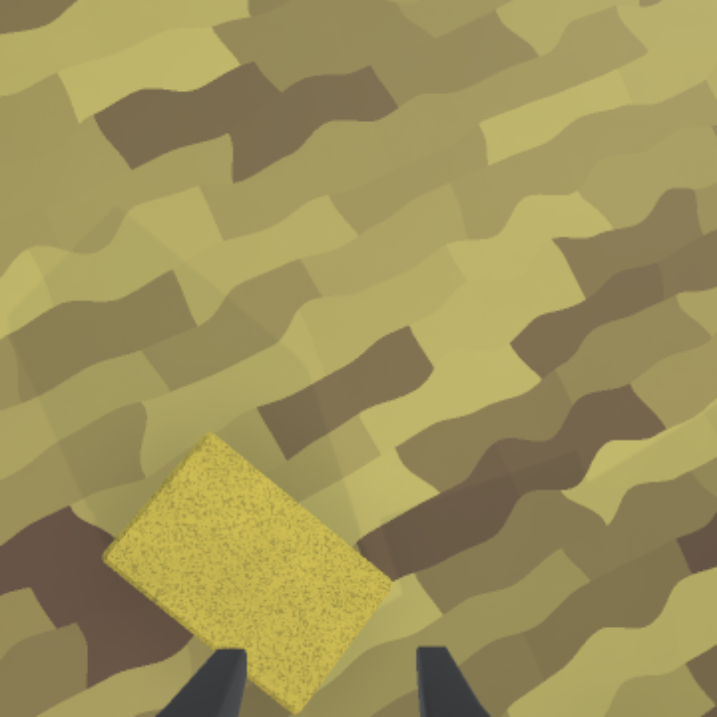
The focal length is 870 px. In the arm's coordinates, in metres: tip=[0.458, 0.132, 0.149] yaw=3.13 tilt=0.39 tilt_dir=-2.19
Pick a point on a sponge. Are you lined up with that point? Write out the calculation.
Sponge: at (249, 570)
Going straight down, the gripper lands at: (251, 579)
Offset right in the picture ≈ -0.001 m
Offset up in the picture ≈ 0.003 m
Picture right, in the arm's axes = (cos(yaw), sin(yaw)) = (cos(3.13), sin(3.13)) = (-1.000, 0.012)
Picture up, in the arm's axes = (-sin(yaw), cos(yaw)) = (-0.012, -1.000)
Move = offset right × picture right + offset up × picture up = -0.001 × (-1.000, 0.012) + 0.003 × (-0.012, -1.000) = (0.001, -0.003) m
Goal = tip + move = (0.458, 0.132) + (0.001, -0.003) = (0.459, 0.129) m
Length of the move = √(0.001² + (-0.003)²) = 0.003 m
Lined up (within 0.02 m)? 0.003 < 0.02, so yes
